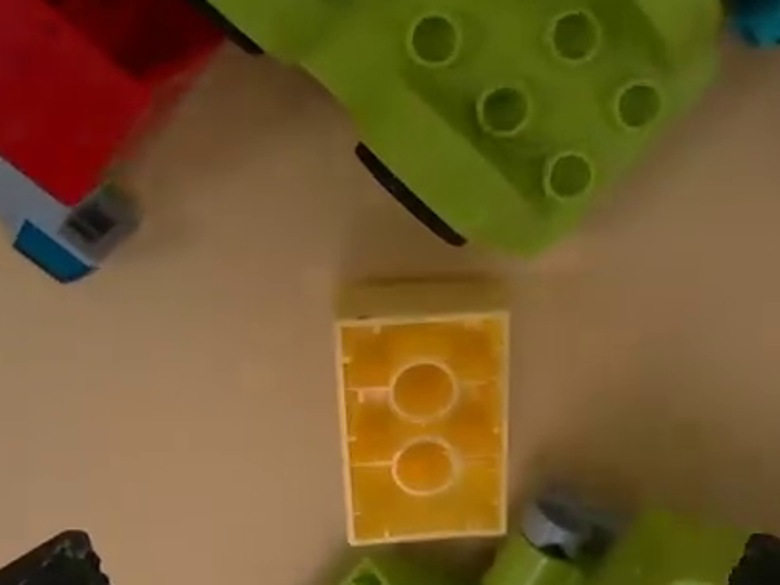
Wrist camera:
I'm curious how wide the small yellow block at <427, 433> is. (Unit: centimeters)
Around 3.2 cm across.
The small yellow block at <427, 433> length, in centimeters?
5.2 cm.
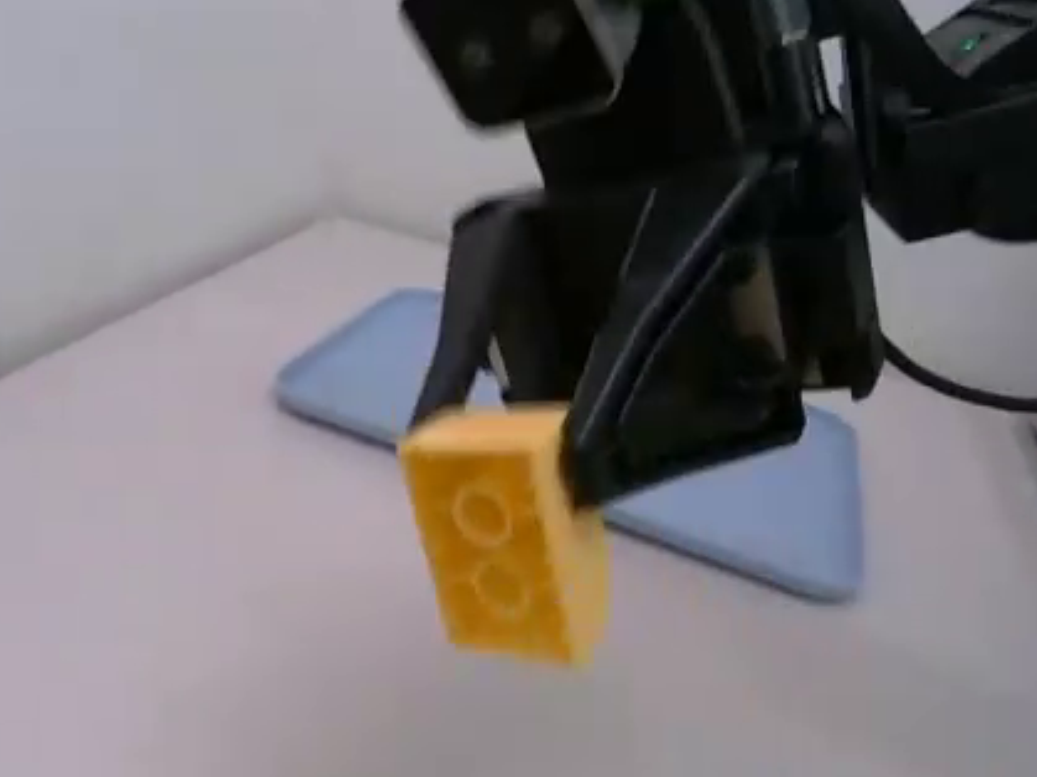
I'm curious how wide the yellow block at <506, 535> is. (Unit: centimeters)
Around 3.4 cm across.
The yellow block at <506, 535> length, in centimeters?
5.0 cm.
